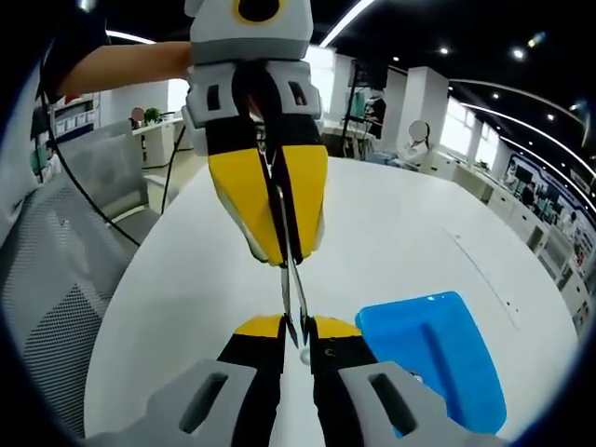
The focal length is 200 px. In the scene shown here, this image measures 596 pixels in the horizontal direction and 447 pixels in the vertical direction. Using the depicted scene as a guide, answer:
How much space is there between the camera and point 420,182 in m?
0.633

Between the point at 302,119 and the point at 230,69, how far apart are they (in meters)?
0.062

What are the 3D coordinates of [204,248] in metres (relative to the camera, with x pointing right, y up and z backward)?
(-0.127, -0.027, -0.239)

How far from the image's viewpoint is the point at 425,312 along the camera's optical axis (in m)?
0.153

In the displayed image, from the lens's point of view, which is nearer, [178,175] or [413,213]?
[413,213]

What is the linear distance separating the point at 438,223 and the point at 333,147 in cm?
196.6

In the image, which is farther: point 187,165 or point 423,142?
point 187,165

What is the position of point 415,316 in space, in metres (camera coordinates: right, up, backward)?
(0.112, -0.085, -0.152)

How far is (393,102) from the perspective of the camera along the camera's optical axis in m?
3.495

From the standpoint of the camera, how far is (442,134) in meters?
3.451

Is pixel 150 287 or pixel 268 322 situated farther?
pixel 150 287

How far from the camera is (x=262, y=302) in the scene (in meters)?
0.187

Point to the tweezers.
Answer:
[286,288]

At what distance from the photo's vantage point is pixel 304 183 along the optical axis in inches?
3.05

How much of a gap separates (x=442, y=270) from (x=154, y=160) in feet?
12.028

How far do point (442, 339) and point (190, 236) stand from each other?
1.136 feet

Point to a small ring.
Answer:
(305, 356)

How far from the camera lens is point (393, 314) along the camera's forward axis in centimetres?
13.9

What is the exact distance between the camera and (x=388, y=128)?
12.559 feet
